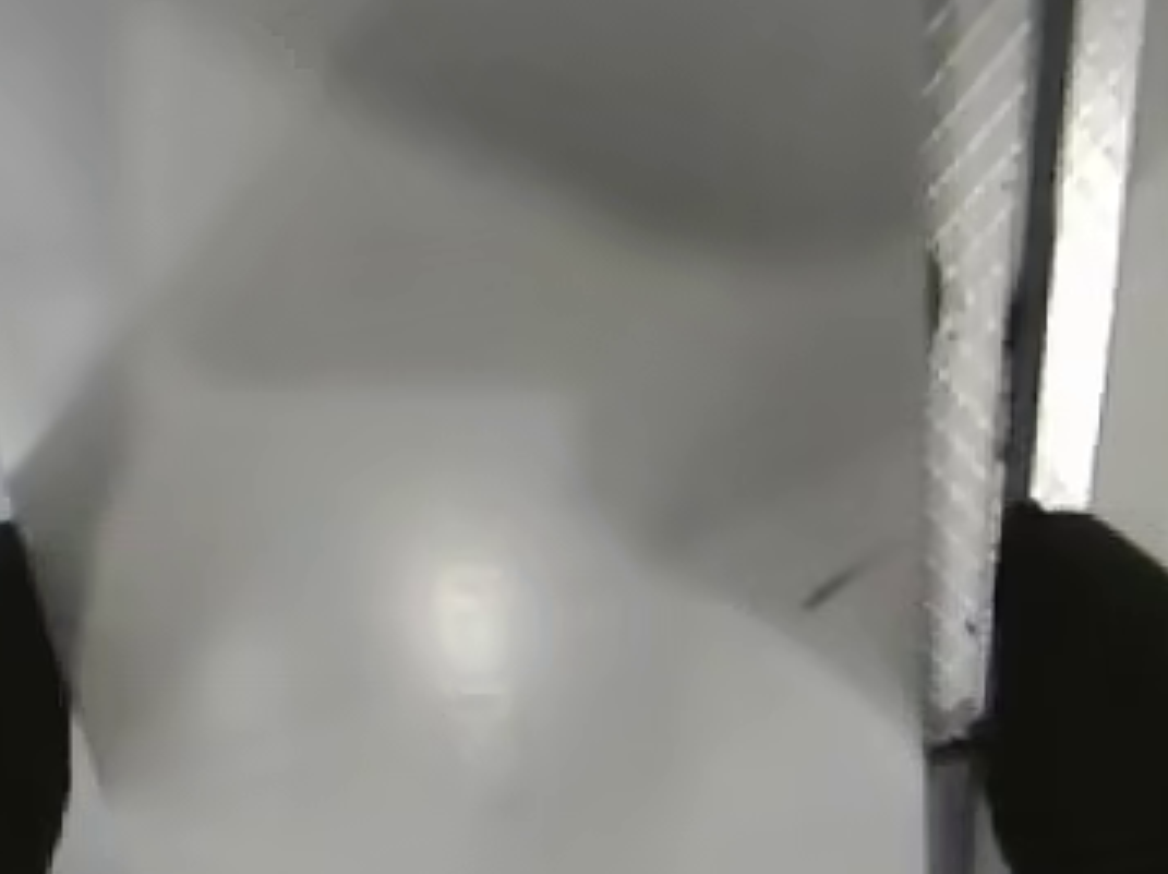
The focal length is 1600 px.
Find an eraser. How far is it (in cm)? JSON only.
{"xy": [436, 145], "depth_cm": 10.1}
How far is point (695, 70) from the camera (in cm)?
9.8
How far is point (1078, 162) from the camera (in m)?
0.135
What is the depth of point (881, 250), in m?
0.102
